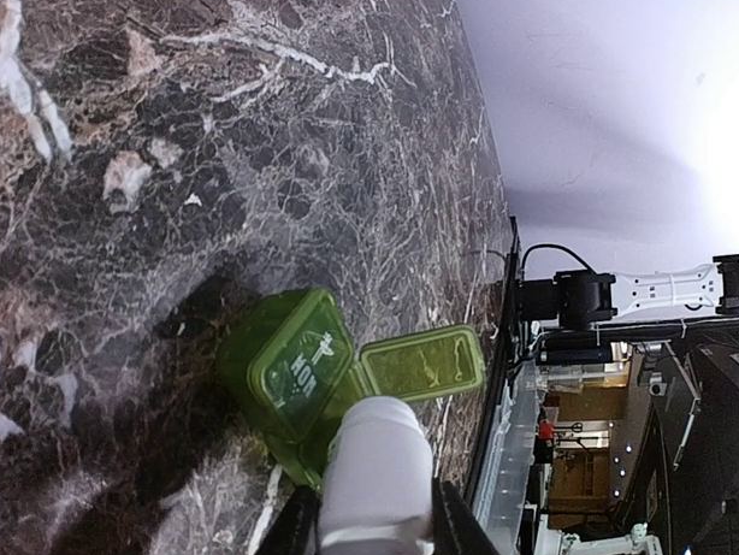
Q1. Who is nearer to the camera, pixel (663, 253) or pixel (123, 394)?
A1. pixel (123, 394)

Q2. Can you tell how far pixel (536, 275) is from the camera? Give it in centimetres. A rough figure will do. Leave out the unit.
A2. 80

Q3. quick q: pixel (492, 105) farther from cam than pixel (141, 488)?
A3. Yes

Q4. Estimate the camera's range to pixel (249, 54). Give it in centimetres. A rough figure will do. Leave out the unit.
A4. 13

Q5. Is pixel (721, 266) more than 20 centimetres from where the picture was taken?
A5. Yes

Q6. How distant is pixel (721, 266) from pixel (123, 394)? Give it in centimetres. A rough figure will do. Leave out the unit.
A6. 69

